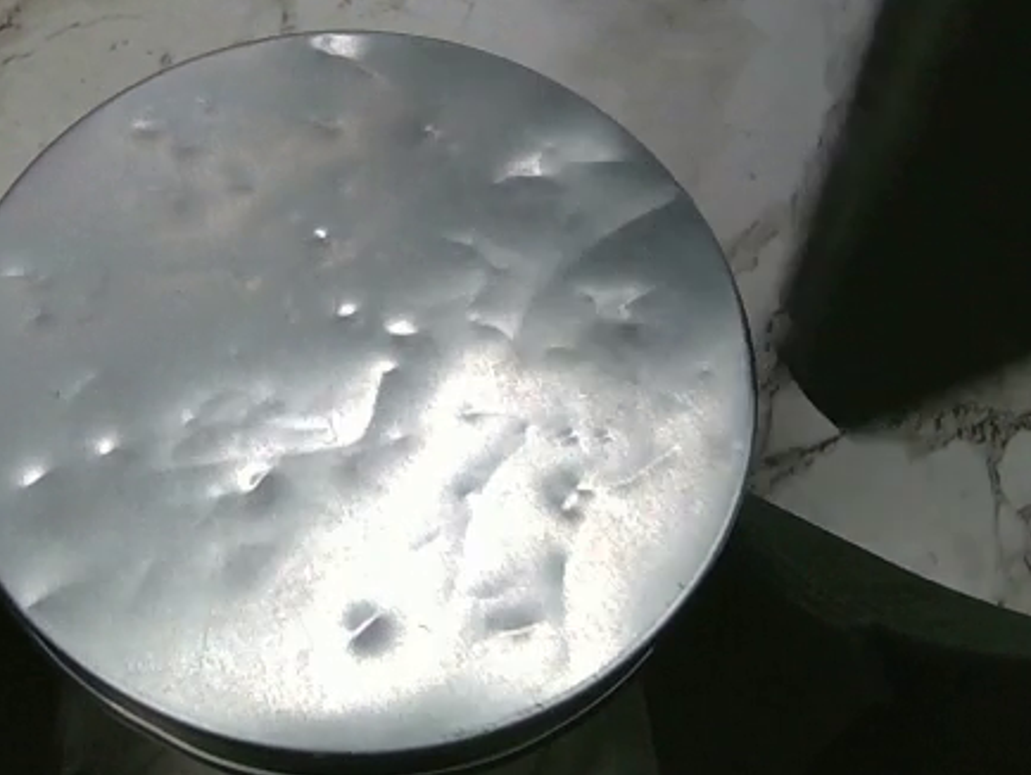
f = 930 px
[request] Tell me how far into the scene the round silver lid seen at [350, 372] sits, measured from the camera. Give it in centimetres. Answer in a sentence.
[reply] Relative to the camera, the round silver lid seen at [350, 372] sits at a depth of 9.0cm.
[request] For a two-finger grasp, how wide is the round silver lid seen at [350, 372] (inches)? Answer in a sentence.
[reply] The physical width of the round silver lid seen at [350, 372] comes out to 3.1in.
